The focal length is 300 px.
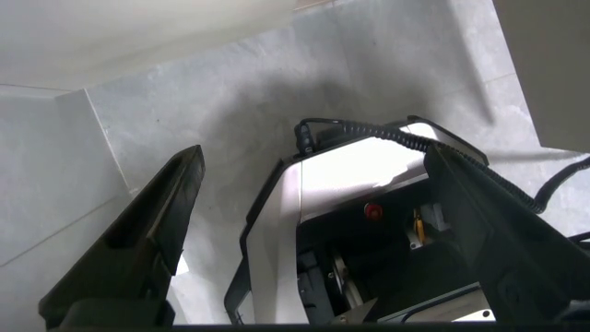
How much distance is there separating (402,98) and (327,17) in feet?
0.79

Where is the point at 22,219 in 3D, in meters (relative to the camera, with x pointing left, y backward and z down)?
(0.360, -0.399, 0.064)

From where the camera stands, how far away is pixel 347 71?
659 millimetres

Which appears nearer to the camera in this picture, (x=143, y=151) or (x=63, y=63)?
(x=63, y=63)

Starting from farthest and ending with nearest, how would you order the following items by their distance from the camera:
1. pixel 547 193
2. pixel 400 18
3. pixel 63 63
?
pixel 547 193 > pixel 400 18 > pixel 63 63

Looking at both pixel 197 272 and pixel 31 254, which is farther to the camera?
pixel 197 272

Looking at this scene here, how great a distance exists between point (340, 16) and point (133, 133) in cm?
50.3

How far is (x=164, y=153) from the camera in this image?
658mm

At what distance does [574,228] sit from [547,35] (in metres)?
0.66

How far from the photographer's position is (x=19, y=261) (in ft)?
1.23

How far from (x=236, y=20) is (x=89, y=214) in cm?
41.6

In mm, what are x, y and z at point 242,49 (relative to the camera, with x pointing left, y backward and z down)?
(106, -626, -251)

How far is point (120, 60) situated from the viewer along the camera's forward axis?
393mm

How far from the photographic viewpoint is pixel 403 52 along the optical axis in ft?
2.17

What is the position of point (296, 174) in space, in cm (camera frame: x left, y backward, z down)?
(-0.4, -45.8, 0.6)

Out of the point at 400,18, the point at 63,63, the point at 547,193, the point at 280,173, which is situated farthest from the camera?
the point at 547,193

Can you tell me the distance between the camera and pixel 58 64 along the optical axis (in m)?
0.34

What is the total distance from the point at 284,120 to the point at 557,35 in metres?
0.49

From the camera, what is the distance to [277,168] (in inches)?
18.91

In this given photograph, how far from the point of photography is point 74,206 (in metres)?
0.50

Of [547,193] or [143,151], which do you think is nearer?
[143,151]

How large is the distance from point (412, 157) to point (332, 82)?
27.6 cm

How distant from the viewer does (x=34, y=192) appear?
1.410 feet
